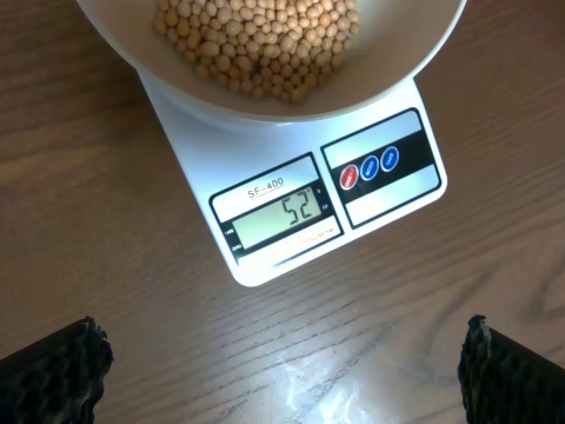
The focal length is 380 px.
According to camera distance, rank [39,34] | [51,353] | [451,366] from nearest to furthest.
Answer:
[51,353]
[39,34]
[451,366]

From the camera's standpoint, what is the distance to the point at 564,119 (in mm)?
277

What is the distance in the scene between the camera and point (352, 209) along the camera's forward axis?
0.239 meters

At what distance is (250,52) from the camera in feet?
0.657

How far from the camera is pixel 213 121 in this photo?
0.220m

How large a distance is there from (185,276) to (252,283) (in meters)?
0.044

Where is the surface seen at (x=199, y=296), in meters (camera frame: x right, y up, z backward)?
(-0.053, -0.054, -0.244)

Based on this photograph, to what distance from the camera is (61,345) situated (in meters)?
0.081

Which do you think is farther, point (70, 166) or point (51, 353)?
point (70, 166)

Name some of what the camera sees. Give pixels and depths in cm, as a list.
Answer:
- bowl (414, 61): 15.7 cm

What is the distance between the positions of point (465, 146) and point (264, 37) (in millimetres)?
161

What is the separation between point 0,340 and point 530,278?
1.162 ft

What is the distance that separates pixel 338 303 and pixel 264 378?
6.9cm

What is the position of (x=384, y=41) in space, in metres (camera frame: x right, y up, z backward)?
(0.052, 0.086, -0.192)

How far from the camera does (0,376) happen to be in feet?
0.218

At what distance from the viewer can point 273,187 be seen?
22.9cm

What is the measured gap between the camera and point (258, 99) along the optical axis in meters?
0.203

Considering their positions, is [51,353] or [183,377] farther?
[183,377]
